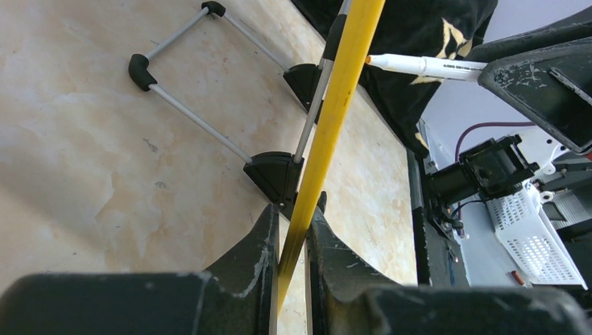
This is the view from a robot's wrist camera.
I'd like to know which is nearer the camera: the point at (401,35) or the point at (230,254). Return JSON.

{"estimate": "point at (230,254)"}

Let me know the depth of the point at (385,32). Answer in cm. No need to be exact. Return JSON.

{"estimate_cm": 55}

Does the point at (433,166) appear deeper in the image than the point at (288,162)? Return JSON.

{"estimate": true}

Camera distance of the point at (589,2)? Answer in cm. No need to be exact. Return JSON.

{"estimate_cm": 67}

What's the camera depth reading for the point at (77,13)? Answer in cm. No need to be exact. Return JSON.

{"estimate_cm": 21}

